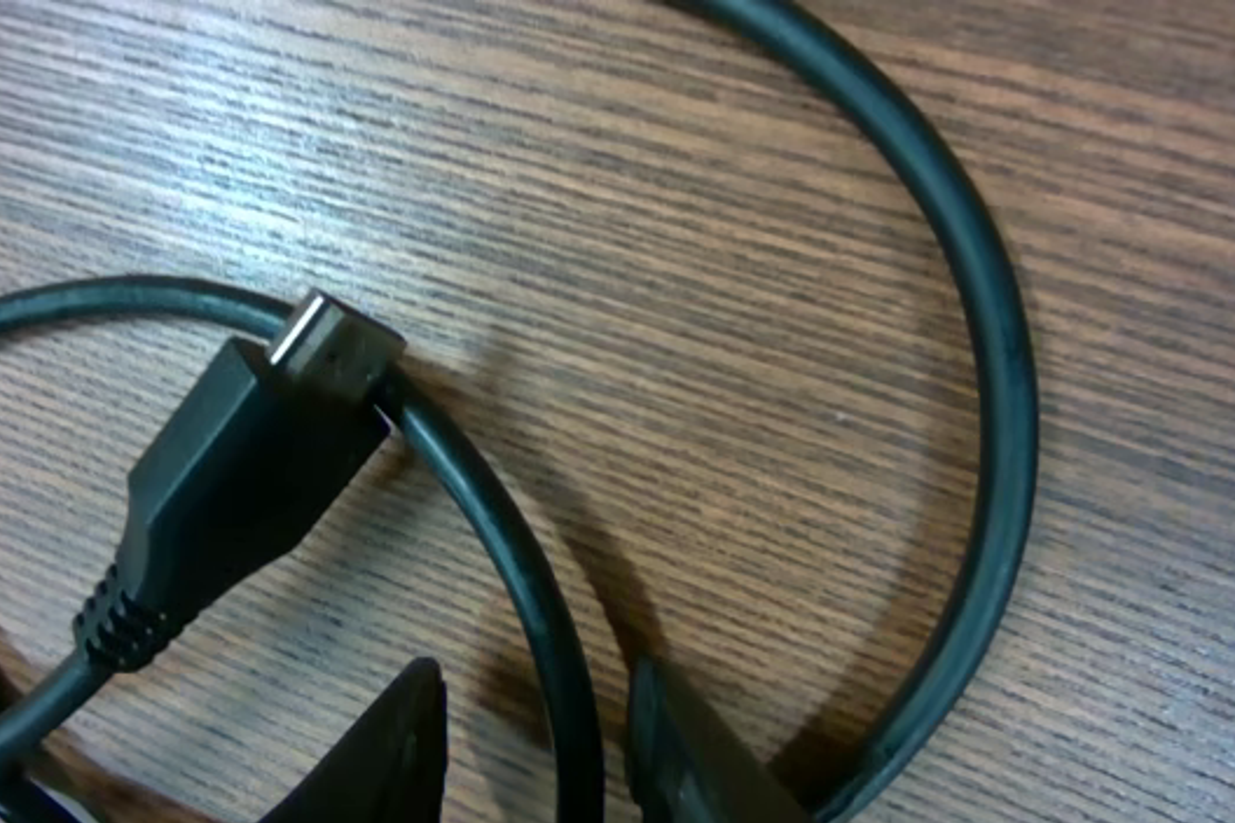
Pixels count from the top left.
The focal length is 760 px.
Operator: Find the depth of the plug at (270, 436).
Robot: approx. 8.2 cm
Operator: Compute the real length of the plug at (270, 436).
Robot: approx. 5.2 cm
